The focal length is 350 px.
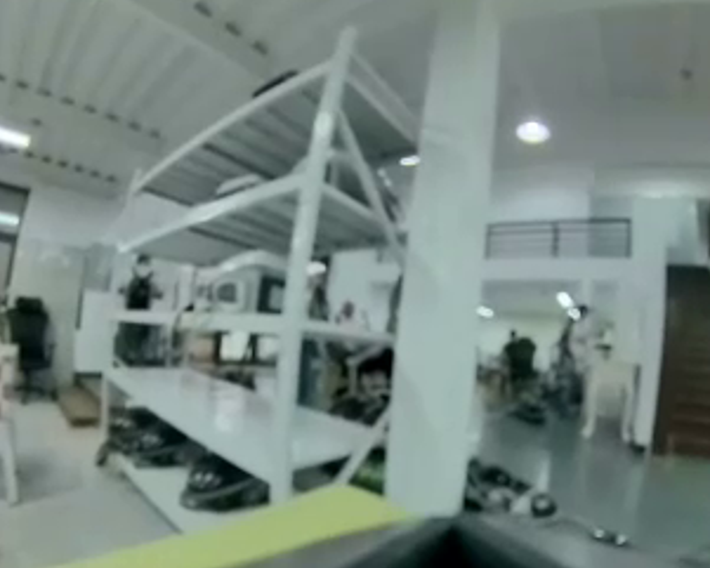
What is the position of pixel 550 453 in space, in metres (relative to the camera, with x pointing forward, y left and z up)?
(2.146, -1.407, -1.245)

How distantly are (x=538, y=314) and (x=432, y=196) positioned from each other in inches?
231.47

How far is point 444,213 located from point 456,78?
0.603 m

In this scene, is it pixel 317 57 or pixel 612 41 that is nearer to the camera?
pixel 317 57

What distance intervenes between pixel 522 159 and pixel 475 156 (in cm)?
624.6

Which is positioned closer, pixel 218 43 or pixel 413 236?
pixel 413 236

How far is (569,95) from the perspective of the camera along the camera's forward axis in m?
4.974

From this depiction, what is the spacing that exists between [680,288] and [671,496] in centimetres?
403.7

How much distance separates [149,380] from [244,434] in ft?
3.872

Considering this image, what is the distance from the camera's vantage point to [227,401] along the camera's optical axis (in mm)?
1716

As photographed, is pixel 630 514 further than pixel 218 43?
No

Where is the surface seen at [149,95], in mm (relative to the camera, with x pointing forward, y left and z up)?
(2917, 1810, 1638)

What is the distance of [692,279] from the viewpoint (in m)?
3.871

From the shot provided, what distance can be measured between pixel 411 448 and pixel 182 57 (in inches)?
118.05

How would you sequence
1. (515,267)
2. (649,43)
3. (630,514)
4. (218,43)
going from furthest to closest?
(515,267), (649,43), (218,43), (630,514)

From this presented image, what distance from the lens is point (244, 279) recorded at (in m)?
1.229

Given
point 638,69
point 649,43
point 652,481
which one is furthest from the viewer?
point 638,69

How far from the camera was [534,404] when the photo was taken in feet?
11.300

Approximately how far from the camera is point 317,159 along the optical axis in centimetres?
102.9

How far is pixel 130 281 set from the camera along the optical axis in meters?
3.657

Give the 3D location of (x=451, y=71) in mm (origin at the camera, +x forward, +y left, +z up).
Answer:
(1358, -355, 889)

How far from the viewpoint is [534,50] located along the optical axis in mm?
4305

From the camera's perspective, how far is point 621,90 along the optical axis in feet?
15.068
